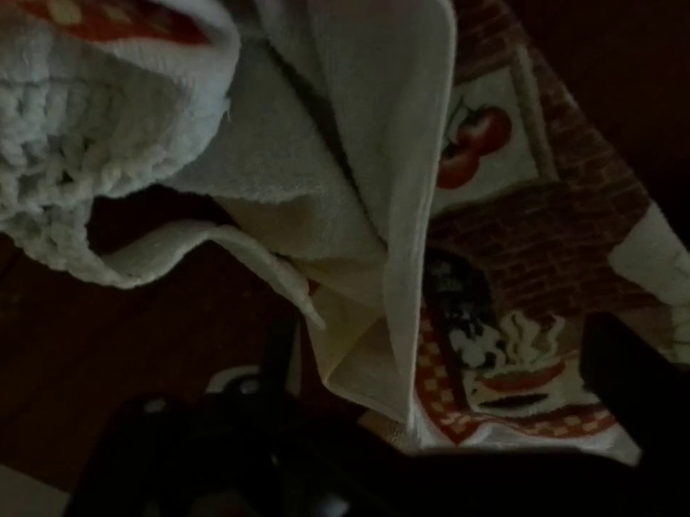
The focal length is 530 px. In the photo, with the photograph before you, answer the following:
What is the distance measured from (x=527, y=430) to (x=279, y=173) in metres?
0.179

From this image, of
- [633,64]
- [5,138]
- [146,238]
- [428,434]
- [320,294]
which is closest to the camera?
[5,138]

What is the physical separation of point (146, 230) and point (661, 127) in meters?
0.236

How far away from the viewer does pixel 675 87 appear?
210 mm

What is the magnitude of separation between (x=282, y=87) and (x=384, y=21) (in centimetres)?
4.8

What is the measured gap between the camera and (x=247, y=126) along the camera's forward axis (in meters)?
0.201

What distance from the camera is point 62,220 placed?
20.1cm

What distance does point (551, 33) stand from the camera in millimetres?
200

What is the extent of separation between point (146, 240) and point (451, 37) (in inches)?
5.93

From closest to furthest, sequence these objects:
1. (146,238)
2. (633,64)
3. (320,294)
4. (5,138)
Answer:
(5,138), (633,64), (146,238), (320,294)

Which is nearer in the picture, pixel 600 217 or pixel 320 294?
pixel 600 217

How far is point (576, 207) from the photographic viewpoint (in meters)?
0.209

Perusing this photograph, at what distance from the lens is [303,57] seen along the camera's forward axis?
195 mm

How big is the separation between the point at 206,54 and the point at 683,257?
195 mm

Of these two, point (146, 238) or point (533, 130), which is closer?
point (533, 130)

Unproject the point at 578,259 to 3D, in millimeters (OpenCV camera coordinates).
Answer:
(97, 0, 220)

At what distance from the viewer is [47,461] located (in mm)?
378

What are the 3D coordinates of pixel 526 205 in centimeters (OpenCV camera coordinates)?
(7.4, -2.1, 21.4)

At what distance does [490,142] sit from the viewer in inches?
8.01

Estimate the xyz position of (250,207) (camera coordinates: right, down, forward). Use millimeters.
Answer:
(-41, -22, 229)

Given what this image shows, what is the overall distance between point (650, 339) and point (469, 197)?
0.327ft

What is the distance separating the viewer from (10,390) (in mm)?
335

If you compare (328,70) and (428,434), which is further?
(428,434)
